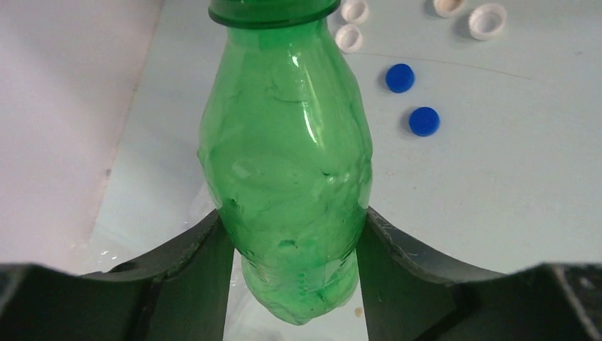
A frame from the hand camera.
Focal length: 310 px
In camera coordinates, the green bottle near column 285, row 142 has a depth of 0.082 m.
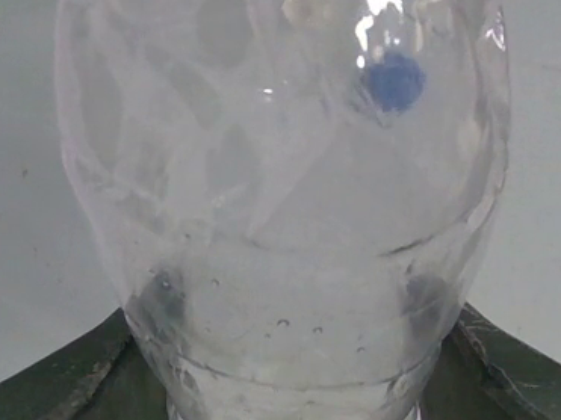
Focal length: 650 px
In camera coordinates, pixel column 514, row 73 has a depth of 0.341 m.
